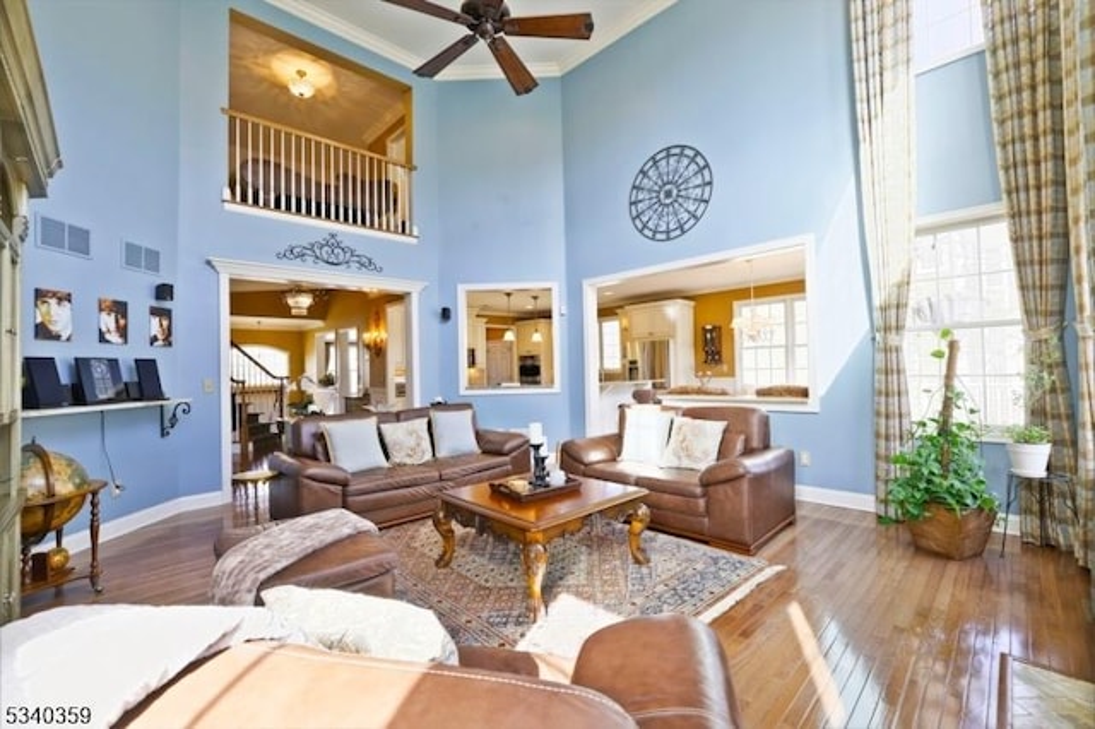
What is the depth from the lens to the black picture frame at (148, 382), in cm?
380.5
